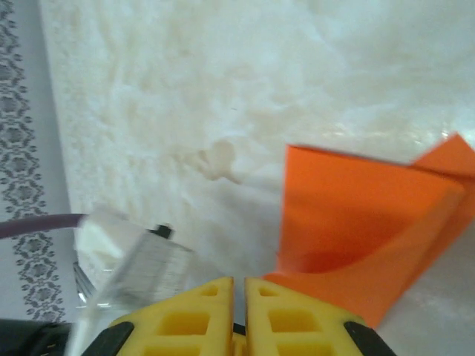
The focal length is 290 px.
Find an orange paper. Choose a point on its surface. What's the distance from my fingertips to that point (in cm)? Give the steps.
Where the fingertips would meet: pixel (239, 291), depth ≈ 9.3 cm
Orange paper: pixel (367, 222), depth ≈ 11.6 cm
Ahead = object depth − fingertip depth = 11.6 − 9.3 = 2.3 cm
Right of the fingertips ≈ 5.1 cm
Down from the fingertips ≈ -1.9 cm
Distance = √(ahead² + right² + down²) = √(2.3² + 5.1² + (-1.9)²) = 5.9 cm
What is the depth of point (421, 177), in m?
0.099
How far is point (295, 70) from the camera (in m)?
0.132
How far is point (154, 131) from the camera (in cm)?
24.9
